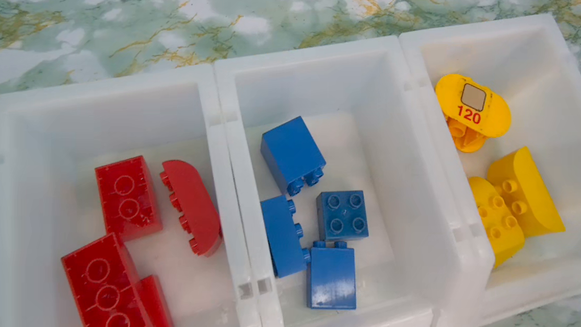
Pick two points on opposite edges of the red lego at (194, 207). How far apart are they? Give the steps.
Physical size ~ 6.4 cm
Opposite edges: (173, 160), (214, 252)
Size in the image = sqrt((214 - 173)**2 + (252 - 160)**2) = 101 px
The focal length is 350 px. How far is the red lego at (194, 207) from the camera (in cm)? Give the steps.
Depth = focal length * physical size / size in the image = 350 * 6.4 / 101 = 22.2 cm
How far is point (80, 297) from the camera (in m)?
0.202
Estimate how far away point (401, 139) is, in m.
0.229
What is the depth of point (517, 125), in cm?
28.2
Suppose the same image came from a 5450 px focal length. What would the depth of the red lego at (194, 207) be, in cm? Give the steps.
Depth = focal length * physical size / size in the image = 5450 * 6.4 / 101 = 345.3 cm
